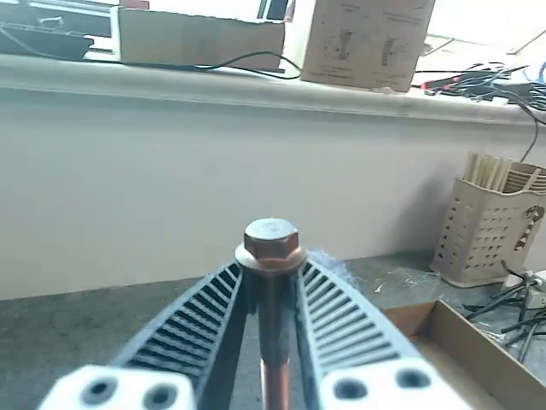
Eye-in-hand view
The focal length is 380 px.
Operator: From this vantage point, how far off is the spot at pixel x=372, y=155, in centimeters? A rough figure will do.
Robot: The spot at pixel x=372, y=155 sits about 57 cm away.
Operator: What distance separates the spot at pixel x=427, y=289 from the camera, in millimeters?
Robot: 575 mm or so.
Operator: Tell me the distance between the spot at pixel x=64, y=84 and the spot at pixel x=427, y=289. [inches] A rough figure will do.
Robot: They're about 21 in apart.
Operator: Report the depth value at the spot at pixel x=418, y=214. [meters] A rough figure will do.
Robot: Maybe 0.66 m.
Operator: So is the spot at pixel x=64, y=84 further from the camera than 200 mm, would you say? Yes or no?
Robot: Yes
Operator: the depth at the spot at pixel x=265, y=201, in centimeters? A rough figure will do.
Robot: 53 cm from the camera.
